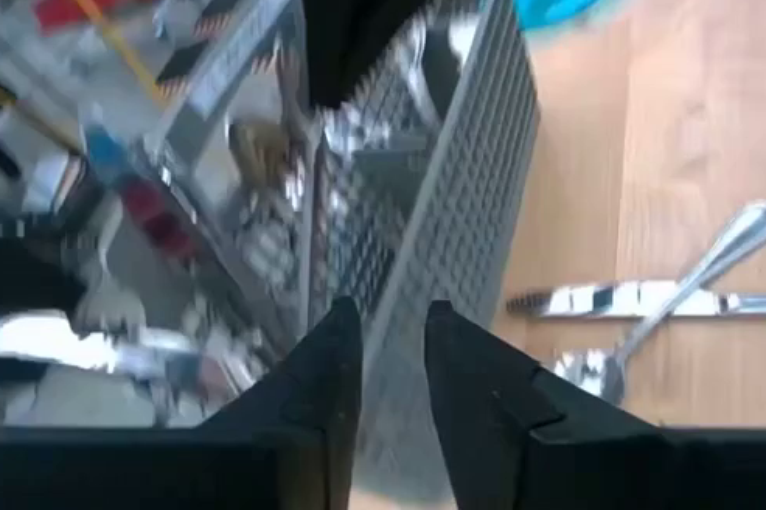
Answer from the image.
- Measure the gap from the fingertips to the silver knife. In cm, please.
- 22.5 cm
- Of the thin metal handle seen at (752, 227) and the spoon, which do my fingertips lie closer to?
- the spoon
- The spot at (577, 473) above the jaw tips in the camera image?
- no
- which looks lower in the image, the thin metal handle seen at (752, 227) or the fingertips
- the fingertips
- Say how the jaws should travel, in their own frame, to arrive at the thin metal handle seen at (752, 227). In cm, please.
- right: 20.8 cm / down: 3.4 cm / forward: 16.3 cm
